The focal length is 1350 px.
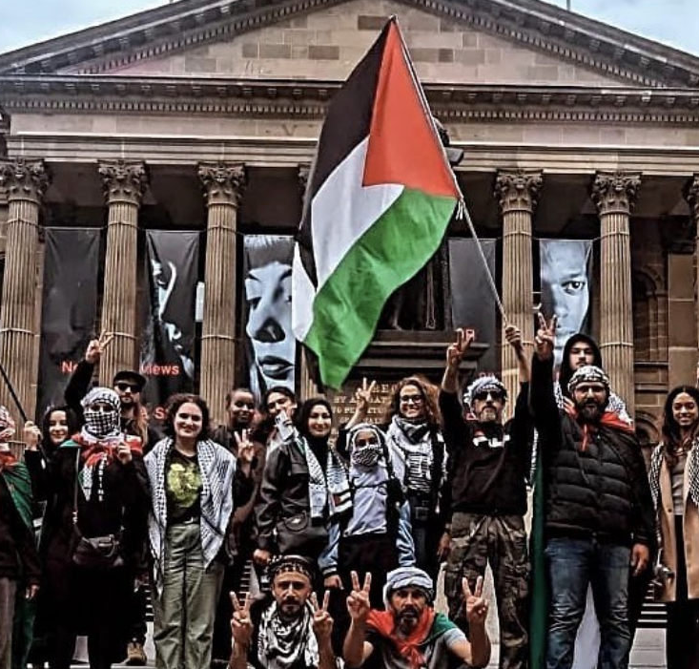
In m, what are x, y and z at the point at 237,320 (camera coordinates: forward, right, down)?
(34.34, -2.85, -0.37)

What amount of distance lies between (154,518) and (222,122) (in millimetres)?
26099

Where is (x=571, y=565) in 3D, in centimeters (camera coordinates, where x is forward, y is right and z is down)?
(846, 139, 145)

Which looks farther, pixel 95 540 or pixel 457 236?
pixel 457 236

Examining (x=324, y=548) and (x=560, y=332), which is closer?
(x=324, y=548)

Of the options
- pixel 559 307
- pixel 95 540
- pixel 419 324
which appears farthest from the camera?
pixel 559 307

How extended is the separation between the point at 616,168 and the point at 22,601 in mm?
27232

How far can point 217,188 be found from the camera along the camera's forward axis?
109ft

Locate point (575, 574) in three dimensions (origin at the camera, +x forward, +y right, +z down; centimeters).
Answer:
(846, 142, 150)

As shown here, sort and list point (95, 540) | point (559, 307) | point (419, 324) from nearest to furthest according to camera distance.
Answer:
point (95, 540), point (419, 324), point (559, 307)

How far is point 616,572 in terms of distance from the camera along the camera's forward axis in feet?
27.9

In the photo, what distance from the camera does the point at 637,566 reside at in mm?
8611

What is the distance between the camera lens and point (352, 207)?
28.6 ft

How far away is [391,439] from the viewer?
8.95 meters

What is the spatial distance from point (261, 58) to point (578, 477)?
27.1 m

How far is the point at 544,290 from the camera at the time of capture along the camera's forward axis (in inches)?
1244

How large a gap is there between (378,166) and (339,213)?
1.29ft

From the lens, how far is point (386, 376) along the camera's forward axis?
2273 cm

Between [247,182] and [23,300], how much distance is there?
6254mm

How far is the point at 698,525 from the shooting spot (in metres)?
8.69

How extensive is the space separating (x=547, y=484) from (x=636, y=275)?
98.2 feet

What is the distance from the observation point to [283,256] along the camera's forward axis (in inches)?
1213

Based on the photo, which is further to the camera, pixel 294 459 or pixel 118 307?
pixel 118 307
